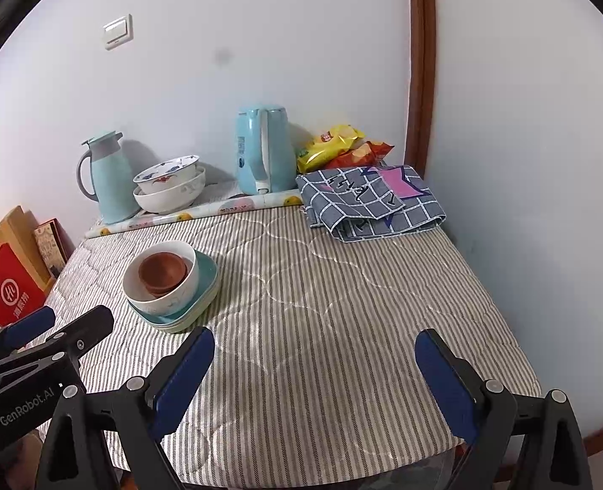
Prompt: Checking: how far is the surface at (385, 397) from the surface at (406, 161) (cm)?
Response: 69.0

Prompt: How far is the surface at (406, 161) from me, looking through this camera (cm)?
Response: 73.2

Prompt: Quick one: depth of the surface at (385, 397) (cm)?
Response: 24.4

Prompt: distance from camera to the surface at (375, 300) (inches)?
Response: 14.0

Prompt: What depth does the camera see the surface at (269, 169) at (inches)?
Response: 21.5

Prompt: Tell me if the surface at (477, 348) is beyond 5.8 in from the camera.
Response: yes

